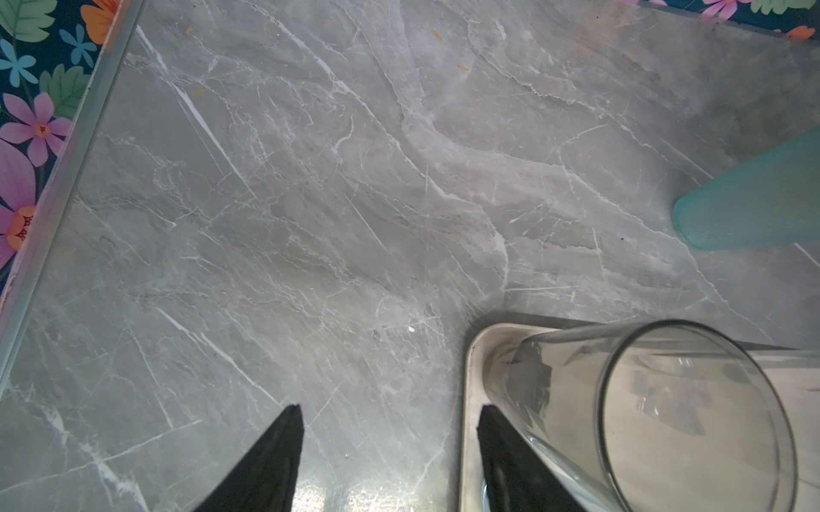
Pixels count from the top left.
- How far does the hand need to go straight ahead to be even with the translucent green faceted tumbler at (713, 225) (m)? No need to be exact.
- 0.19 meters
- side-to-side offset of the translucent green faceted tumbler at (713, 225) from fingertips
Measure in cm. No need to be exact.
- 30 centimeters to the right
